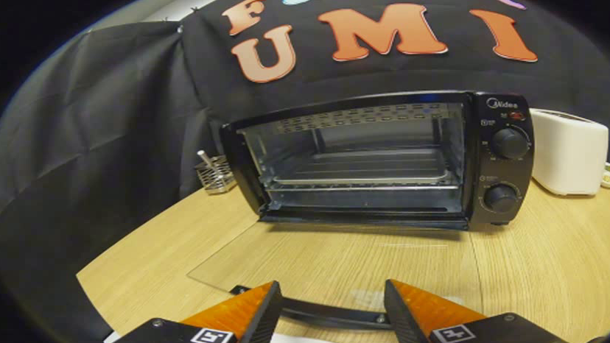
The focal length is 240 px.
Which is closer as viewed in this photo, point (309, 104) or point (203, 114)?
point (309, 104)

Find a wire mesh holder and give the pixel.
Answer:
(214, 175)

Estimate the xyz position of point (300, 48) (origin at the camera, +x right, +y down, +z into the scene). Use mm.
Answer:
(-30, -488, 733)

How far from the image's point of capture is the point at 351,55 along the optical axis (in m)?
0.679

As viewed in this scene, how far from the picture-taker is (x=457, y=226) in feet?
0.715

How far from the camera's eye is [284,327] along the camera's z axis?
173mm

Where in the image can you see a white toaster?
[569,151]

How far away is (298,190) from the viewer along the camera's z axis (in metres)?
0.345

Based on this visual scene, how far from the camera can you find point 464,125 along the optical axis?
189 mm

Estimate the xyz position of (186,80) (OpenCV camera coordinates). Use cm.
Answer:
(-55.1, -49.4, 94.0)

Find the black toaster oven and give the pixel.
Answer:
(381, 158)

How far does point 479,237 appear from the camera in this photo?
21.8 centimetres

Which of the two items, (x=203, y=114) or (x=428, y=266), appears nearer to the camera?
(x=428, y=266)

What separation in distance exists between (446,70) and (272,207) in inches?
25.85

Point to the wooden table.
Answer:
(561, 260)

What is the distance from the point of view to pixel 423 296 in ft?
0.310

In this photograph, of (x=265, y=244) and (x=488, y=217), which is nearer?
(x=488, y=217)

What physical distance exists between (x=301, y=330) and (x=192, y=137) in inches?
40.36

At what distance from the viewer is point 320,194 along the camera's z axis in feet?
1.122

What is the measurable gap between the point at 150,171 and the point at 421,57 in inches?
43.02

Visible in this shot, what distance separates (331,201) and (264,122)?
0.151 metres
